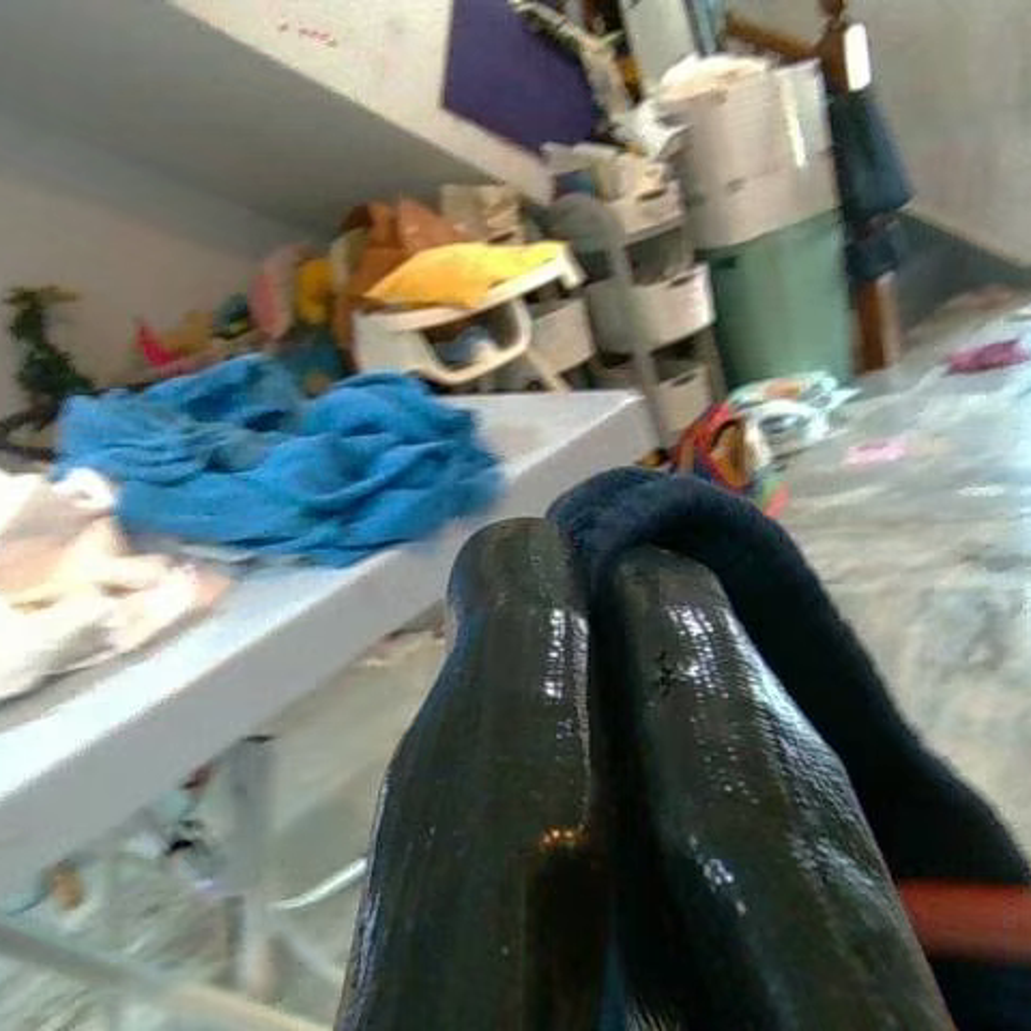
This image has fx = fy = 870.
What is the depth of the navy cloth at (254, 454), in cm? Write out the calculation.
True size ≈ 27.9 cm
Edge pixels: (61, 429), (498, 487)
Size in the image = √((498 - 61)² + (487 - 429)²) = 441 px
Depth = focal length × true size / size in the image = 870 × 27.9 / 441 = 55.0 cm
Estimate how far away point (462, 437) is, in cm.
55.1
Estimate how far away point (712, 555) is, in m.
0.09
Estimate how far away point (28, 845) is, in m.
0.38
